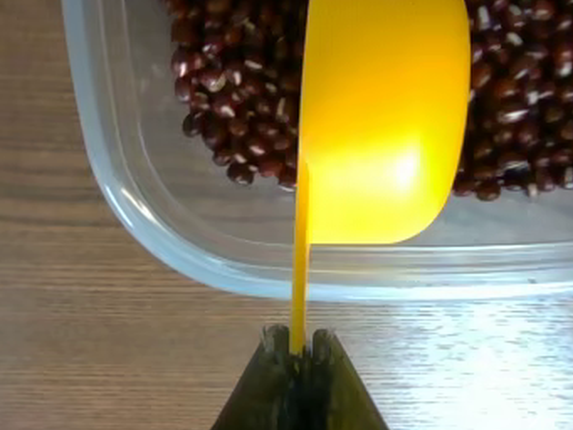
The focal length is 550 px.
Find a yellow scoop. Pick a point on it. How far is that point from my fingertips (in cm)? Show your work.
Where the fingertips would meet: pixel (306, 355), depth ≈ 9.5 cm
Yellow scoop: pixel (385, 74), depth ≈ 10.0 cm
Ahead = object depth − fingertip depth = 10.0 − 9.5 = 0.5 cm
Right of the fingertips ≈ 1.4 cm
Down from the fingertips ≈ -5.0 cm
Total distance = √(ahead² + right² + down²) = √(0.5² + 1.4² + (-5.0)²) = 5.2 cm
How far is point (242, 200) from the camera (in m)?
0.197
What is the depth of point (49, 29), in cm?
17.9
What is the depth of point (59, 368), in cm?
22.0
